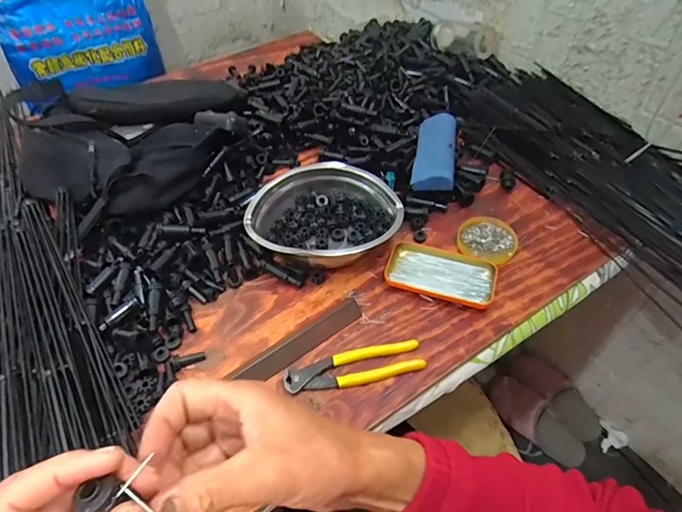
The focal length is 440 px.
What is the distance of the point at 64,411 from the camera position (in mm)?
470

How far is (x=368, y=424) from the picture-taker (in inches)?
19.50

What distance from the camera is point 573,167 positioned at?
732mm

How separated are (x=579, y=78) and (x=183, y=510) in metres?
0.935

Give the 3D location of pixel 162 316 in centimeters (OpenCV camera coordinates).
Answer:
(-23.2, 7.8, 57.1)

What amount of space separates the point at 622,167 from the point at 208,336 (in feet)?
2.279

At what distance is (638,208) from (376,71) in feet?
1.716

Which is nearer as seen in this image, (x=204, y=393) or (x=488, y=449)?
(x=204, y=393)

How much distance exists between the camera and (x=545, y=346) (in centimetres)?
130.4

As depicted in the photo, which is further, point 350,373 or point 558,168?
point 558,168

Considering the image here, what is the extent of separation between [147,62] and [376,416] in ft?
5.203

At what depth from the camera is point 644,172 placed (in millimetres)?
704

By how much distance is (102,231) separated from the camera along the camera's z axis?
0.665 metres

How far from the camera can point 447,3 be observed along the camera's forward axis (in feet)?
3.364

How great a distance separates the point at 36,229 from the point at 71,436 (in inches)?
11.98

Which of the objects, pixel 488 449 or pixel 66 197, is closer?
pixel 66 197

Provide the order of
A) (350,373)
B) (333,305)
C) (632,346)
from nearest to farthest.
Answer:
(350,373)
(333,305)
(632,346)

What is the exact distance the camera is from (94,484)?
0.200 metres

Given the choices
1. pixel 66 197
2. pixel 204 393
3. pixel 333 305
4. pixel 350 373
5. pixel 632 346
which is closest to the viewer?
pixel 204 393

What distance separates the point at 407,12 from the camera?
1.156 m

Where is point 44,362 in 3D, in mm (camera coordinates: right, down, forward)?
(-334, 119, 495)

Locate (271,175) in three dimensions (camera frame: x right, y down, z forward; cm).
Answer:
(-12.3, -14.2, 78.0)

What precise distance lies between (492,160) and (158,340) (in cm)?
60.9
